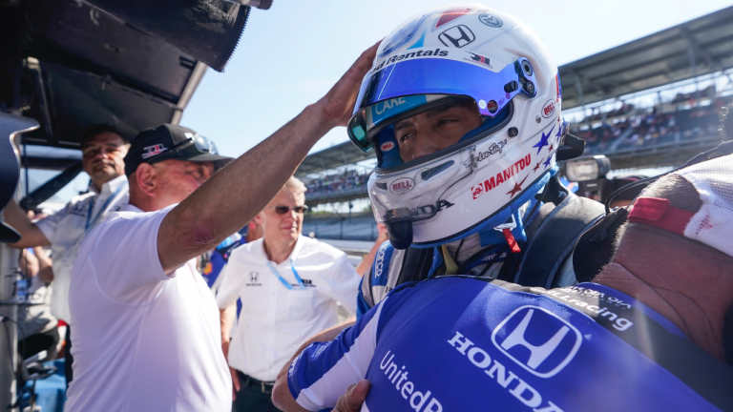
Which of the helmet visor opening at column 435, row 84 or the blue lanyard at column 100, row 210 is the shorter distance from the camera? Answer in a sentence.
Of the helmet visor opening at column 435, row 84 and the blue lanyard at column 100, row 210, nearest the camera position is the helmet visor opening.

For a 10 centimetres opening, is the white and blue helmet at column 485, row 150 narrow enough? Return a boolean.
false

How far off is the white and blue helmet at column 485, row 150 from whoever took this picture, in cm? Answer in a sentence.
The z-distance from the camera to the white and blue helmet at column 485, row 150 is 55.7 centimetres.

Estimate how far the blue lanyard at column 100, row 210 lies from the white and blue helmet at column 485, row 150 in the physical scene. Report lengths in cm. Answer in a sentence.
The distance separating the white and blue helmet at column 485, row 150 and the blue lanyard at column 100, row 210 is roughly 110.9 centimetres.

